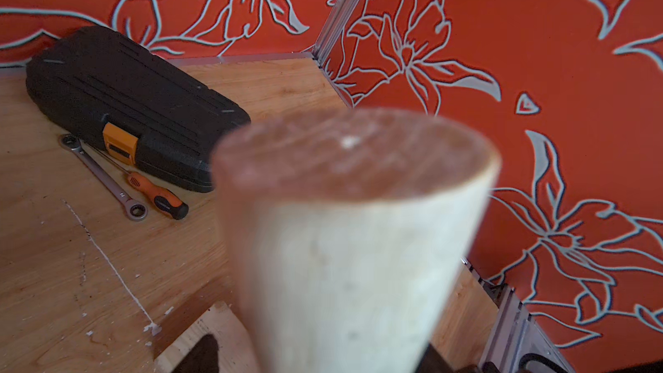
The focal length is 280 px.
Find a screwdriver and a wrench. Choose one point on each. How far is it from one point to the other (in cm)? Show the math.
Screwdriver: at (163, 198), depth ≈ 35.4 cm
Wrench: at (69, 141), depth ≈ 35.5 cm
Offset in the image plane ≈ 13.9 cm
Depth offset = 35.5 - 35.4 = 0.1 cm
Straight-line distance = √(offset in the image plane² + depth offset²) = √(13.9² + 0.1²) = 13.9 cm
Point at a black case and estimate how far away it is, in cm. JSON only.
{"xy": [96, 80], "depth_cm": 33.9}
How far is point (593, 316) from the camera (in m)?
0.56
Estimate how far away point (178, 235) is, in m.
0.36
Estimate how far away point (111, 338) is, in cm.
28.4
